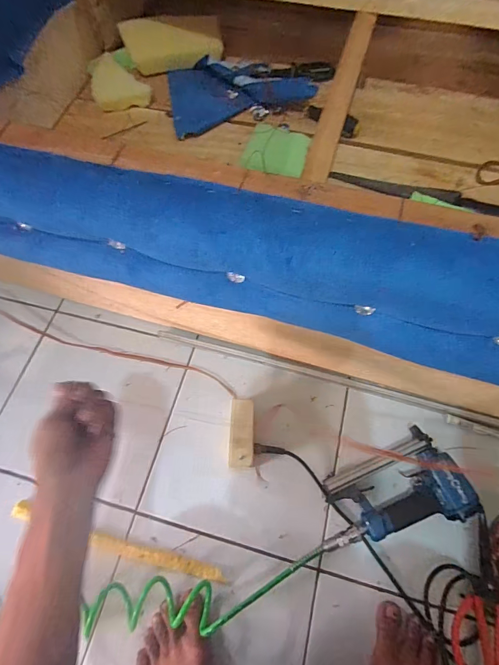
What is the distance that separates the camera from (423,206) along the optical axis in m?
0.350

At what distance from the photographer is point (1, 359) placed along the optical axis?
707mm

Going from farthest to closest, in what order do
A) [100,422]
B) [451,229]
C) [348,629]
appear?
[348,629] > [100,422] > [451,229]

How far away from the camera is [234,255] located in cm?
40.0

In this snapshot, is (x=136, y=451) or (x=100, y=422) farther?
(x=136, y=451)

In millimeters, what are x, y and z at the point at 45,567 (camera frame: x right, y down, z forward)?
(-186, 214, 316)

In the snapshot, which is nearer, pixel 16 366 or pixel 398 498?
pixel 398 498

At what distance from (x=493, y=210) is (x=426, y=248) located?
28.0cm

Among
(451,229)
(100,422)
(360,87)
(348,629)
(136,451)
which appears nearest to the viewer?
(451,229)

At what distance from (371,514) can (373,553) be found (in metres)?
0.058

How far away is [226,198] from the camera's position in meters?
0.369

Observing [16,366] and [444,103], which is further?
[16,366]

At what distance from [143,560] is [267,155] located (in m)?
0.648

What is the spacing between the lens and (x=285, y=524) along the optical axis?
550 millimetres

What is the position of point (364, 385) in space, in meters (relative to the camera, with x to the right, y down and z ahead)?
(0.208, 0.096, 0.626)

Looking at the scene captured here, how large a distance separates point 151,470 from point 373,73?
847 mm

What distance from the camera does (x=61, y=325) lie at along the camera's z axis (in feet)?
2.268

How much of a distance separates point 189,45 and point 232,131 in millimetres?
211

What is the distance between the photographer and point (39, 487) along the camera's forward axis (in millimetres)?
335

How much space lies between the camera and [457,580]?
492mm

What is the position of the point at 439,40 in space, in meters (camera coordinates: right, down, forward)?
(0.394, -0.605, 0.719)

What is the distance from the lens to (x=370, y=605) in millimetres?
492

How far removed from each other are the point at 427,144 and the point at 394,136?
57mm
